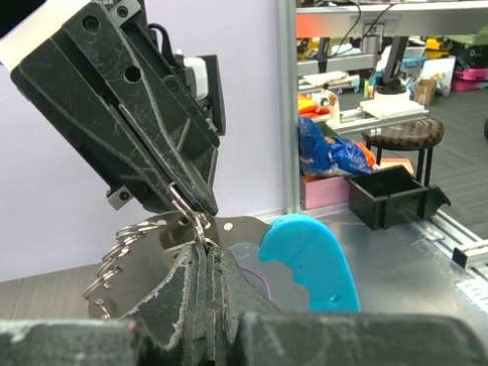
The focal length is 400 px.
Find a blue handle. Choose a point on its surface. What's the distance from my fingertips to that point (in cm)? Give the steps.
Where the fingertips would meet: pixel (207, 258), depth ≈ 14.9 cm
Blue handle: pixel (299, 242), depth ≈ 15.9 cm
Forward = object depth − fingertip depth = 15.9 − 14.9 = 1.0 cm
Right of the fingertips ≈ 3.7 cm
Down from the fingertips ≈ -0.5 cm
Straight-line distance = √(forward² + right² + down²) = √(1.0² + 3.7² + (-0.5)²) = 3.9 cm
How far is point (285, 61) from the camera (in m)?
0.74
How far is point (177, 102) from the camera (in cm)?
21.8
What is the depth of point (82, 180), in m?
0.78
